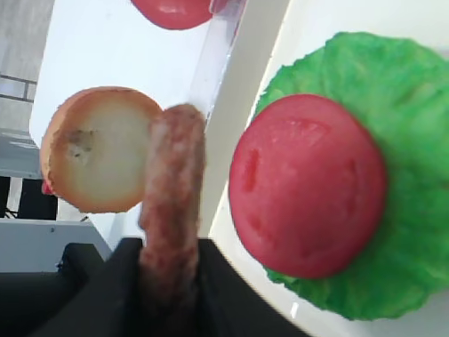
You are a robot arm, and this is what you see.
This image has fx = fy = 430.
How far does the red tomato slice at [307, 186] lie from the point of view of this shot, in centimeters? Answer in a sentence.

Along the camera's viewing axis, the red tomato slice at [307, 186] is 19.3 centimeters out.

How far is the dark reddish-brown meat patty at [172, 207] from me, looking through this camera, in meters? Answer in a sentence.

The distance between the lens and the dark reddish-brown meat patty at [172, 207] is 0.101 meters.

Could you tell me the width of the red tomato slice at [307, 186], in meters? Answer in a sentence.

In reality, the red tomato slice at [307, 186] is 0.080 meters wide.

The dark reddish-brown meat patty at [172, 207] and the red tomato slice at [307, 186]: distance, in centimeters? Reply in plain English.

Straight-line distance, the dark reddish-brown meat patty at [172, 207] to the red tomato slice at [307, 186]: 11.0 centimeters.

